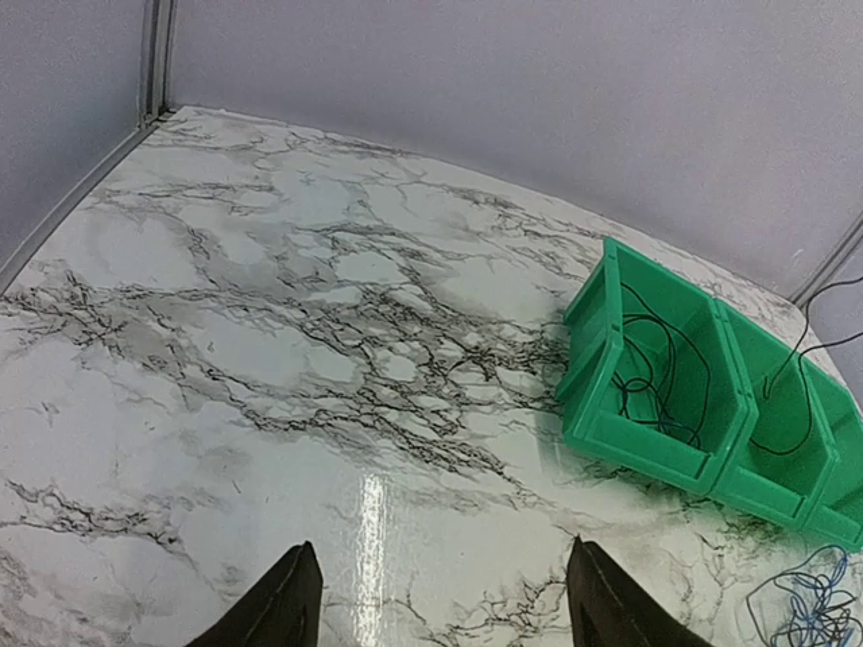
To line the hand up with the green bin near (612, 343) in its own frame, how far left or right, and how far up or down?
right by 0.102 m, down by 0.027 m

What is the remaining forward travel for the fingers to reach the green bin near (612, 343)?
about 0.171 m

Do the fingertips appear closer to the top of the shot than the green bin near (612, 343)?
no

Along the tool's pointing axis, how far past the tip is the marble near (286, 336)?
about 0.193 m

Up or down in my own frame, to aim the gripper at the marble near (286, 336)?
down

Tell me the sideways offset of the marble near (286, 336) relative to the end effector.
left by 0.100 m

